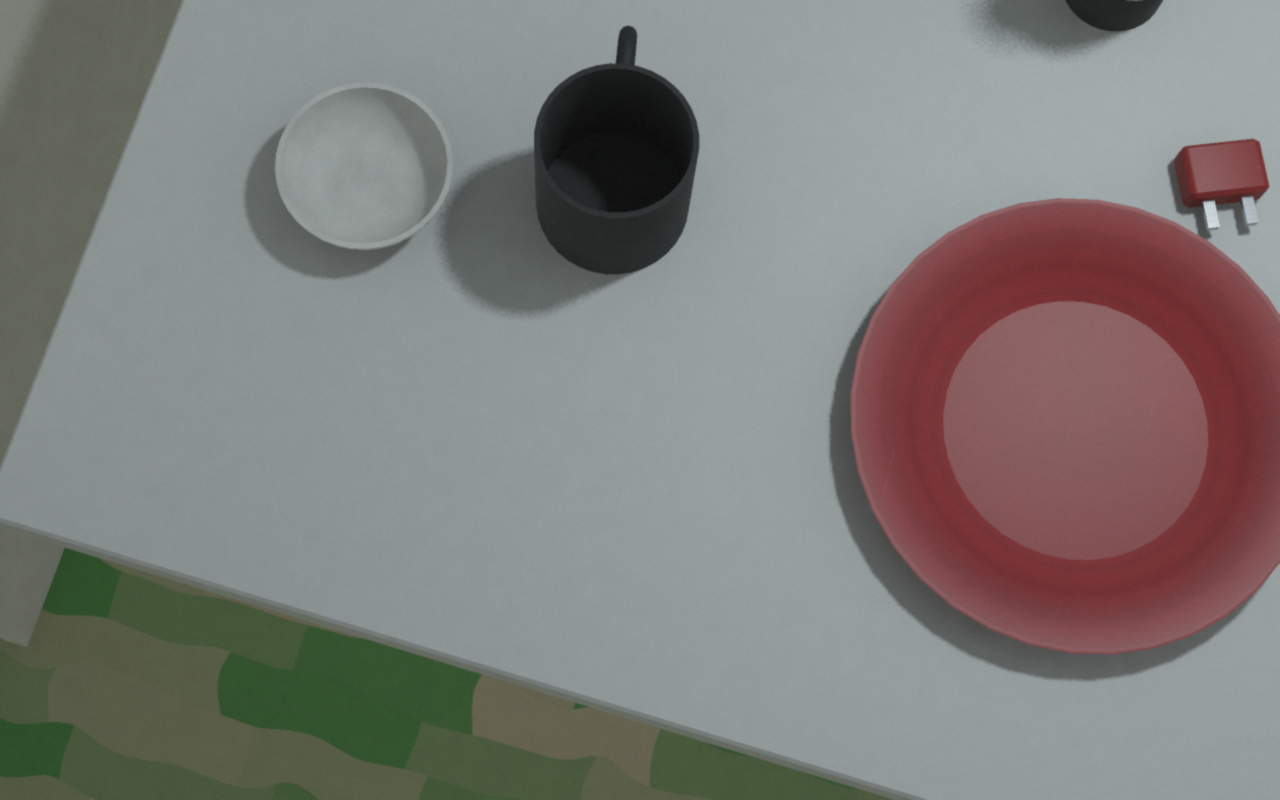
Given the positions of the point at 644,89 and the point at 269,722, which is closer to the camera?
the point at 644,89

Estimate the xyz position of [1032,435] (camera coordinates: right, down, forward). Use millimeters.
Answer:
(212, 19, 1117)

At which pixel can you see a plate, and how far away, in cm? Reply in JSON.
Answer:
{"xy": [1075, 425], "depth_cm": 111.9}

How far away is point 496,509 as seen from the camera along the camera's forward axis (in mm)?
1100

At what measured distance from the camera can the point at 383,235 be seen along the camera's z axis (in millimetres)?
1125

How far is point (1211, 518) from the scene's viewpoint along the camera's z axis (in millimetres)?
1104

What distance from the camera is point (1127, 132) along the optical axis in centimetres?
116.8

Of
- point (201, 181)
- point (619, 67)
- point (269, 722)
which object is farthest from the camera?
point (269, 722)

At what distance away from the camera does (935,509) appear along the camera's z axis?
109.8 centimetres

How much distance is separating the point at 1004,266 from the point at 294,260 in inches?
15.27

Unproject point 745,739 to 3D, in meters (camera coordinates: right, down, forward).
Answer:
(0.055, 0.176, 1.074)

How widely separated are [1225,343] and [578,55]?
1.283ft

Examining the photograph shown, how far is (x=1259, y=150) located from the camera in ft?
3.765

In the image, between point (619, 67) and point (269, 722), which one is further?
point (269, 722)

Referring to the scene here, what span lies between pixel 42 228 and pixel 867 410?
0.768m

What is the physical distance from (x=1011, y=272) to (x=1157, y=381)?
0.099 m

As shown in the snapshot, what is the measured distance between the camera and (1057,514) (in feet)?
3.629

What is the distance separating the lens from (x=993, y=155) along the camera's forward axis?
45.74 inches

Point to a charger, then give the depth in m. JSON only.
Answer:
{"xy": [1222, 177], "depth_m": 1.142}
